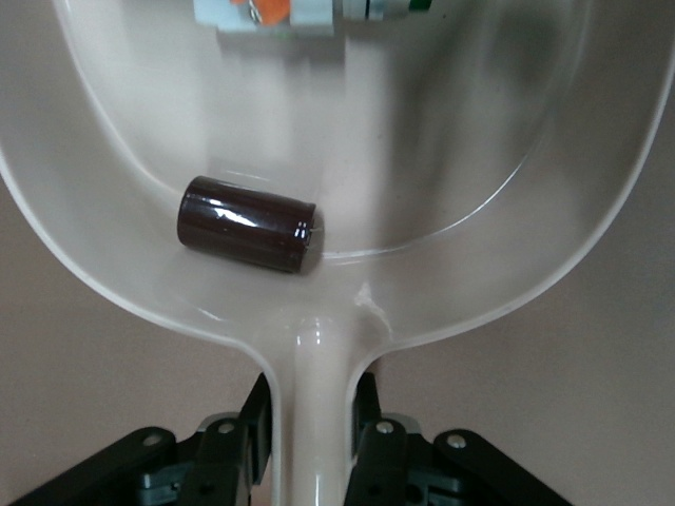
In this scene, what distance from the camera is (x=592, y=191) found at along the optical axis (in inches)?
5.75

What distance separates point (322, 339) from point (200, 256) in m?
0.065

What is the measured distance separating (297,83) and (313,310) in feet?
0.314

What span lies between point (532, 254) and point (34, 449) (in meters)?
0.276

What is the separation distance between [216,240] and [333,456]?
94 millimetres

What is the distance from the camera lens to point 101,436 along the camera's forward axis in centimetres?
22.4

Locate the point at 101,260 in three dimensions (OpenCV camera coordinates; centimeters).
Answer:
(-8.6, 0.1, 14.6)

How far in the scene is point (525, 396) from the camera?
21.4cm

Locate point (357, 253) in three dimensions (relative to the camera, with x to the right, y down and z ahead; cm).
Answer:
(0.7, -0.2, 18.7)

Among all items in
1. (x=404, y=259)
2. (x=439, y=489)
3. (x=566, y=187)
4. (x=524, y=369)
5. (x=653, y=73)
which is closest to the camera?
(x=439, y=489)

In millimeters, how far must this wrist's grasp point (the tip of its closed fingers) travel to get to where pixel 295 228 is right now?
75

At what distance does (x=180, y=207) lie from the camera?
166 millimetres

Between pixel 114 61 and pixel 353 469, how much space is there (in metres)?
0.181

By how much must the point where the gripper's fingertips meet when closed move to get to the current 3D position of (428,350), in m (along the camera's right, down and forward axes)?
(0.055, -0.015, 0.044)

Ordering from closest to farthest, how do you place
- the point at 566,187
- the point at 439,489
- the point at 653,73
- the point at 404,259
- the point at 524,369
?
the point at 439,489 < the point at 653,73 < the point at 566,187 < the point at 404,259 < the point at 524,369

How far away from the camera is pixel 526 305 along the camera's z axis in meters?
0.202

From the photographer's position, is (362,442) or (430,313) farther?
(430,313)

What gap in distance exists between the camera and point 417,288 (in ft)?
0.547

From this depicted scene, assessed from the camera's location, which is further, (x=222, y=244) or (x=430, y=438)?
(x=430, y=438)

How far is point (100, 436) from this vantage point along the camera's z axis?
22.4cm

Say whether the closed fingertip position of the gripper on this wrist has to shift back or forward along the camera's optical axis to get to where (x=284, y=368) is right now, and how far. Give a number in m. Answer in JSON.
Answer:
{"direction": "back", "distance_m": 0.021}

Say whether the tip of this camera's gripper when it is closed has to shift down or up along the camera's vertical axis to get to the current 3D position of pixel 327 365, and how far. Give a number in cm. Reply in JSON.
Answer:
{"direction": "up", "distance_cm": 2.4}

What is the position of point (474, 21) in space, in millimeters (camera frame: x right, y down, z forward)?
(54, -95, 164)

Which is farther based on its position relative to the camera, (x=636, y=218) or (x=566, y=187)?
(x=636, y=218)

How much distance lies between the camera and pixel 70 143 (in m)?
0.157

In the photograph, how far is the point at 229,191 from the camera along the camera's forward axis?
0.170 meters

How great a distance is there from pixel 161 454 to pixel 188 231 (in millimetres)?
89
